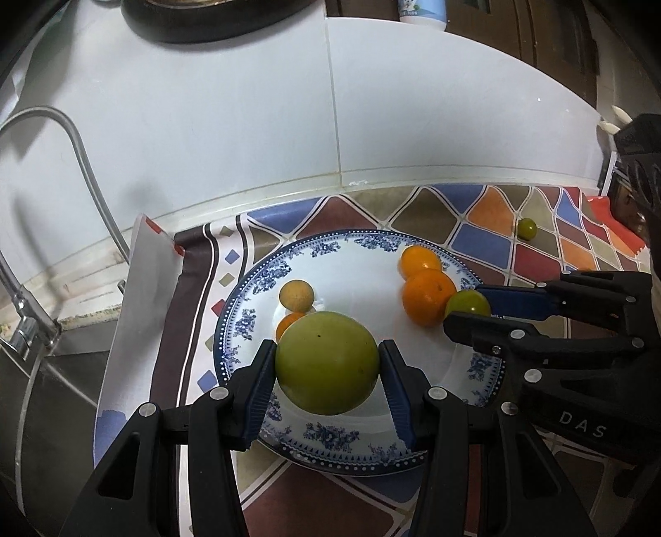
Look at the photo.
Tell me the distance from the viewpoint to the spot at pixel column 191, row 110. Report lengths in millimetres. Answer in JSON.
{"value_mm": 185}
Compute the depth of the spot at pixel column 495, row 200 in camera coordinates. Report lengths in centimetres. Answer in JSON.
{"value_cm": 27.7}
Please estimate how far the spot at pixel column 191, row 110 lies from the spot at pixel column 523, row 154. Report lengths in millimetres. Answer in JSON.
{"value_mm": 460}
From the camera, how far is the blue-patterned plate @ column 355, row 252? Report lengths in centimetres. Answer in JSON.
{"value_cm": 24.1}
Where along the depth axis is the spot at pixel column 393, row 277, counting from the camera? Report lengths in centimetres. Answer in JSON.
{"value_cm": 21.6}
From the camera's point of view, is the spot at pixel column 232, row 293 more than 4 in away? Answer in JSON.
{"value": true}
